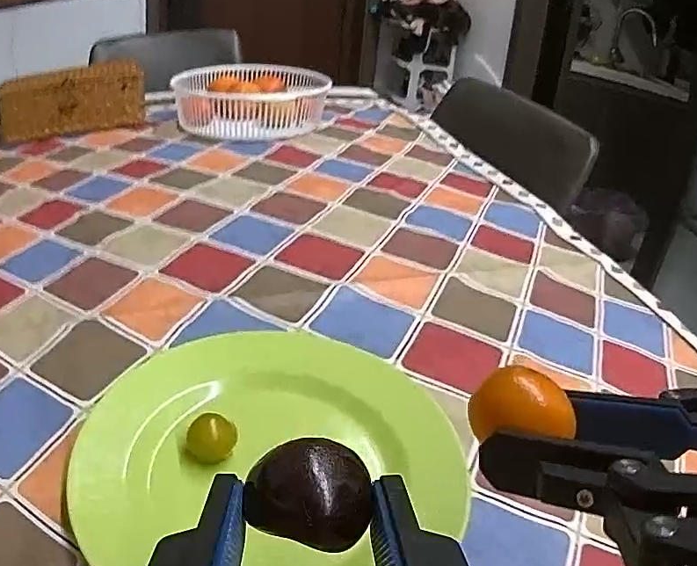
Depth of point <87, 232> from the viewer? Tell me briefly. Approximately 52 cm.
Depth of point <301, 37> from the viewer? Tell me briefly. Approximately 232 cm.
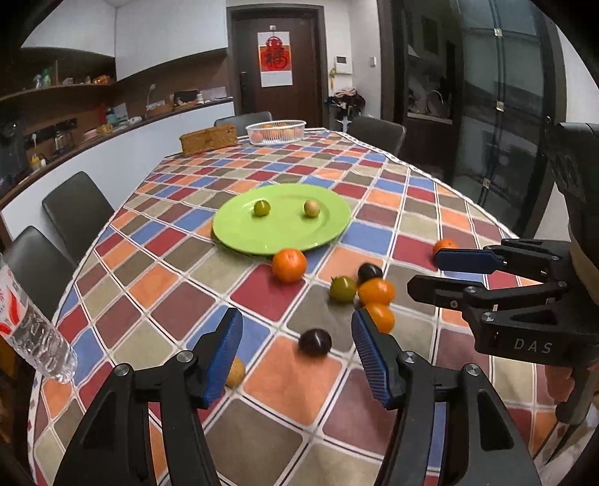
Depth of point <121, 181> from the viewer? Tell me briefly. Approximately 120 cm.
Depth of point <355, 256> from the viewer? Tell me briefly. Approximately 30 cm.
